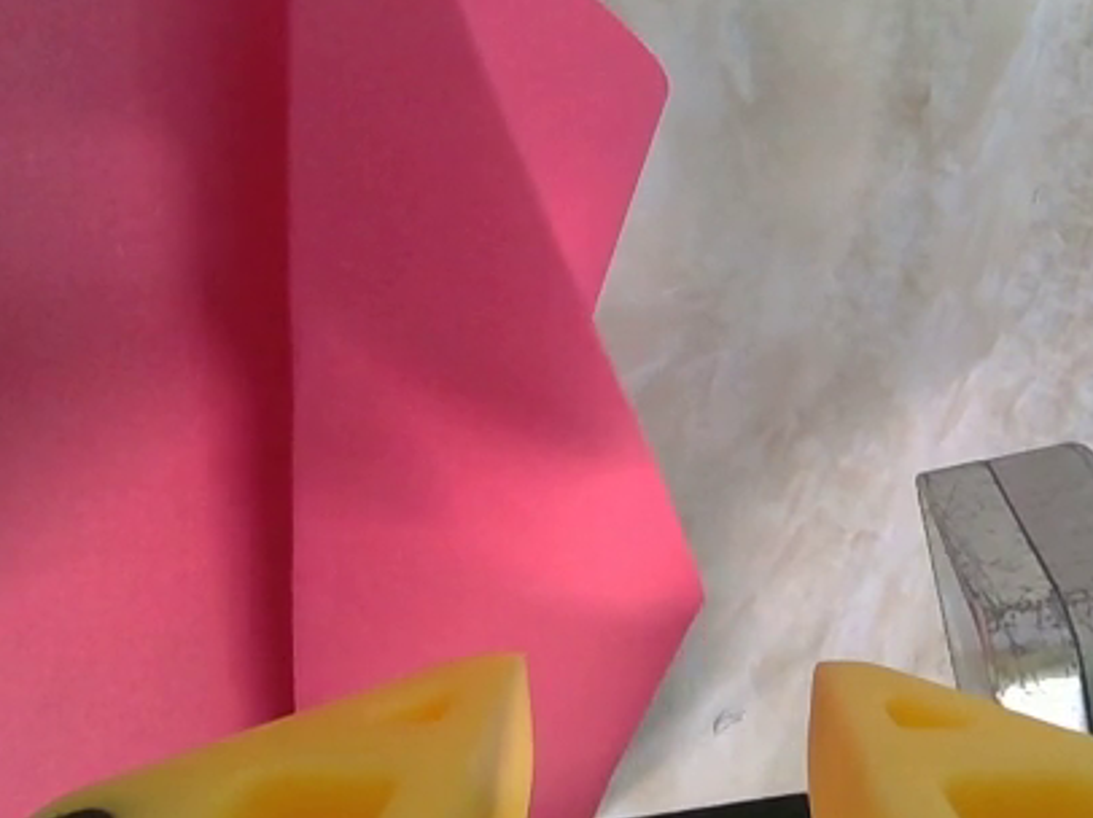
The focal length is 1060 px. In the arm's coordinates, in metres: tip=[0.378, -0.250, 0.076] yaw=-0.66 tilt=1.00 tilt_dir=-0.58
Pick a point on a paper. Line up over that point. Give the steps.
Paper: at (79, 569)
Going straight down, the gripper lands at: (249, 508)
Offset right in the picture ≈ -0.019 m
Offset up in the picture ≈ 0.003 m
Picture right, in the arm's axes = (cos(yaw), sin(yaw)) = (cos(-0.66), sin(-0.66)) = (0.790, -0.613)
Picture up, in the arm's axes = (-sin(yaw), cos(yaw)) = (0.613, 0.790)
Move = offset right · picture right + offset up · picture up = -0.019 · (0.790, -0.613) + 0.003 · (0.613, 0.790) = (-0.013, 0.014) m
Target = tip + move = (0.378, -0.250) + (-0.013, 0.014) = (0.365, -0.236) m
Length of the move = √((-0.013)² + 0.014²) = 0.019 m
Already lined up (within 0.02 m)? 0.019 < 0.02, so yes
